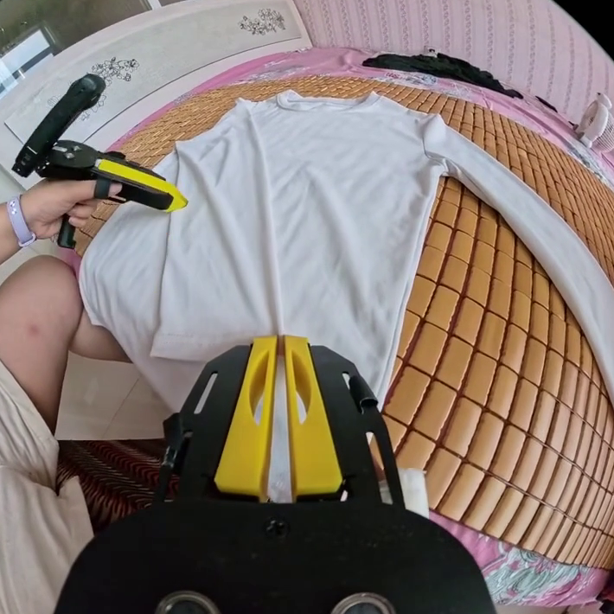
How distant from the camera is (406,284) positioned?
20.7 centimetres

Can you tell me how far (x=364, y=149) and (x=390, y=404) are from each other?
1.140 ft

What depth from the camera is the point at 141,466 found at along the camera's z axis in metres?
0.271

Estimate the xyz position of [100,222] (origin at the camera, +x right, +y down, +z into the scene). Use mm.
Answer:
(-400, -184, 360)

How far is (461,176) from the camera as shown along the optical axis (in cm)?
27.1

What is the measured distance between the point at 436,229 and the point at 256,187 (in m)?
0.223

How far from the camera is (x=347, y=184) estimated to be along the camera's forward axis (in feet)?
0.923

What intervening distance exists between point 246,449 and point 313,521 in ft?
0.095

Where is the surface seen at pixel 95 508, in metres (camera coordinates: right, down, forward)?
(-0.223, 0.210, 0.135)

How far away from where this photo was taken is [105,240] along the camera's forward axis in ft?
1.028

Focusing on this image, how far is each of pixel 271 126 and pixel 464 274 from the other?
1.393 feet

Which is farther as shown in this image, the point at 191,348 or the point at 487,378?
the point at 191,348

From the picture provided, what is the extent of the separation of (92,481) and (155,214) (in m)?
0.387

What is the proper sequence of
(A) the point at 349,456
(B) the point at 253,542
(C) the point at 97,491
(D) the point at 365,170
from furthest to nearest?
(D) the point at 365,170 > (C) the point at 97,491 > (A) the point at 349,456 > (B) the point at 253,542

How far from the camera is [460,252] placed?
0.223m

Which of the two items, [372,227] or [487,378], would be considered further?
[372,227]

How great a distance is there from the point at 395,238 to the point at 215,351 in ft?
0.659

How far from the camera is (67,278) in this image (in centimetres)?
32.4

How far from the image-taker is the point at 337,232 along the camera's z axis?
0.796ft

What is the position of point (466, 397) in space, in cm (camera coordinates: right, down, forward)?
(12.6, 6.5, 15.9)

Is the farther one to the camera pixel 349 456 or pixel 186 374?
pixel 186 374

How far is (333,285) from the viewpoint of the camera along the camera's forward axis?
0.213 metres

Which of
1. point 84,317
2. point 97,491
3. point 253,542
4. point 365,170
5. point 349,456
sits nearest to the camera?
point 253,542
